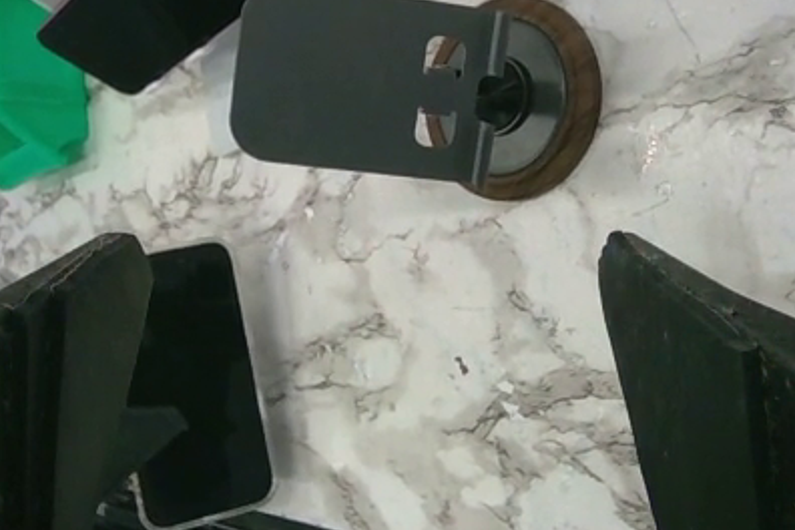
The breadth of the phone stand at 480,99 is about 0.067 m.
The round stand at 547,99 is at a depth of 0.339 m.
The maximum extent of the phone stand at 480,99 is roughly 0.150 m.
Relative to the camera, the phone stand at 480,99 sits at a depth of 0.310 m.
